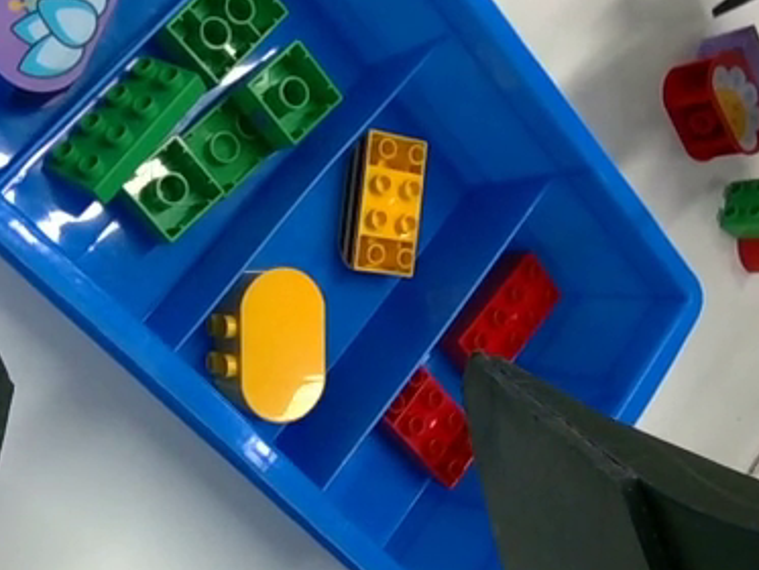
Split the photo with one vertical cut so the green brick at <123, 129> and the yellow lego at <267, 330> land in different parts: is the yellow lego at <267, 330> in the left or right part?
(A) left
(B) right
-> B
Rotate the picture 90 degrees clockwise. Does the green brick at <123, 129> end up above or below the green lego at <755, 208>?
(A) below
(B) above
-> B
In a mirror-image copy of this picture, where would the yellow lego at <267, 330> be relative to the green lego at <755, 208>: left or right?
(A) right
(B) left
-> A
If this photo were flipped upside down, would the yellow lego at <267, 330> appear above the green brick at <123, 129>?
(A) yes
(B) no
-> A
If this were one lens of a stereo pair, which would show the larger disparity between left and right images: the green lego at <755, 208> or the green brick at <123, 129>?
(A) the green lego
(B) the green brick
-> B
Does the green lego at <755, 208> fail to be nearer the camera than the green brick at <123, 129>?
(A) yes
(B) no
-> A
